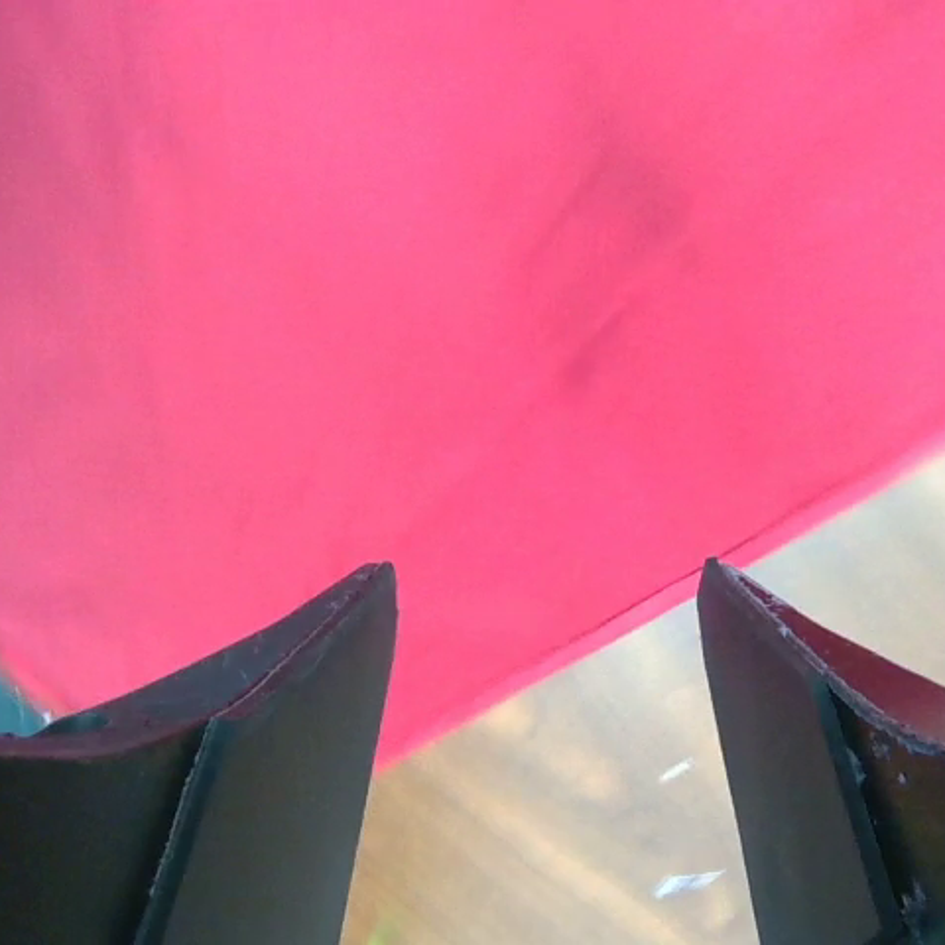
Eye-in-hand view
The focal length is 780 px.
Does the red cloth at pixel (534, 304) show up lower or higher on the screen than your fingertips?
higher

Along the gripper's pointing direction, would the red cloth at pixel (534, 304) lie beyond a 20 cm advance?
no

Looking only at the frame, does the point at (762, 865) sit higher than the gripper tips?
no

